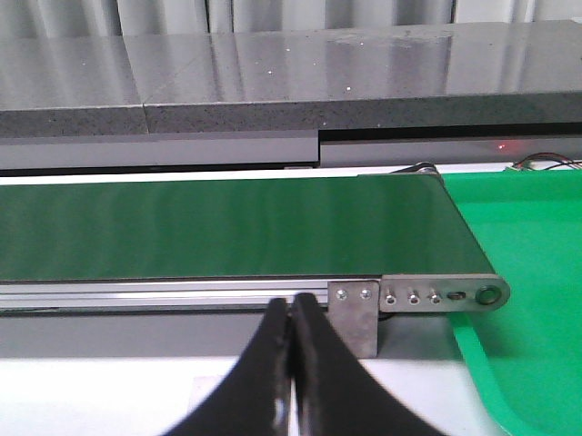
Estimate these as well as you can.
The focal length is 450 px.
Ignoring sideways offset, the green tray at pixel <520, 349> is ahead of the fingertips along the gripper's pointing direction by 166 millimetres.
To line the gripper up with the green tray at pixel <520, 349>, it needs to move 159 millimetres right.
